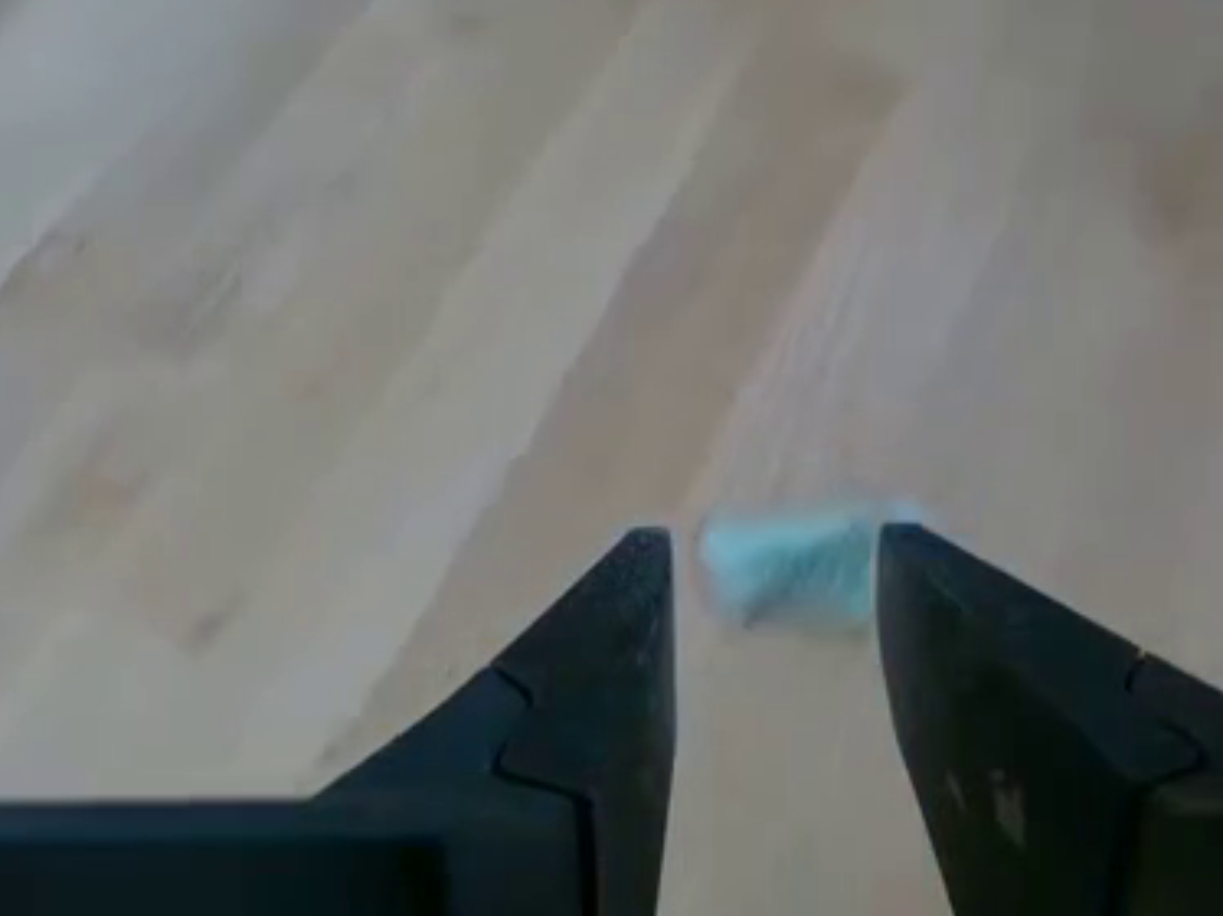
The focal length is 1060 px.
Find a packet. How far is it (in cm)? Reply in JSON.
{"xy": [783, 564], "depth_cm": 26.6}
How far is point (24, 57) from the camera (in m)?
0.39
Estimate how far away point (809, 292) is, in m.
0.31
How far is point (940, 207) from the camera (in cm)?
31.3
